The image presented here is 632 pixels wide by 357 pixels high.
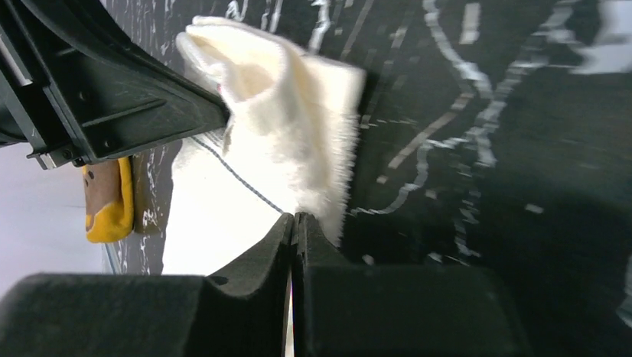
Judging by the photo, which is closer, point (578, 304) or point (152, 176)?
point (578, 304)

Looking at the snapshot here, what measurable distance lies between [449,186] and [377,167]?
29 millimetres

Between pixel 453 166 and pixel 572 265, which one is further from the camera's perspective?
pixel 453 166

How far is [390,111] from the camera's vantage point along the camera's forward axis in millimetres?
119

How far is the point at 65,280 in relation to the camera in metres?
0.03

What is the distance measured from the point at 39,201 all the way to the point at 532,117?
30.29 inches

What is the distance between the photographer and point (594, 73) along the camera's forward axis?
0.250ft

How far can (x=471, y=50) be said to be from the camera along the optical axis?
0.10 meters

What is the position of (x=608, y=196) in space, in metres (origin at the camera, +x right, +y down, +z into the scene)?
(0.067, 0.004, 0.076)

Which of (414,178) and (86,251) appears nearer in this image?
(414,178)

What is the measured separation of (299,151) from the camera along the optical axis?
14.0cm

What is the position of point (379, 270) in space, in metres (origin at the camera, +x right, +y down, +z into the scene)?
(0.007, 0.010, 0.034)

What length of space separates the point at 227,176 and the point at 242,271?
12.9 cm

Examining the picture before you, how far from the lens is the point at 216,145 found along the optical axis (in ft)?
0.68

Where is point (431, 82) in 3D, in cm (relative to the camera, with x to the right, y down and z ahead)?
(3.7, -3.1, 10.6)

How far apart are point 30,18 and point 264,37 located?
12.5 centimetres

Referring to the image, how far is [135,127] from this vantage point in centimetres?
19.8

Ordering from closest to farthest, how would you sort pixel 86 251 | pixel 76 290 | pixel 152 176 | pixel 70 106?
pixel 76 290 → pixel 70 106 → pixel 152 176 → pixel 86 251

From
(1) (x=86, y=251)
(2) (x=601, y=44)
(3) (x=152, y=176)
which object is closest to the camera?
(2) (x=601, y=44)

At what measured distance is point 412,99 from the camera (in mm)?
112

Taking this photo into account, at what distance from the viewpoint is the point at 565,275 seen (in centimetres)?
8.4

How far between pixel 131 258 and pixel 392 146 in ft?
1.64

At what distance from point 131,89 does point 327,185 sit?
132 millimetres
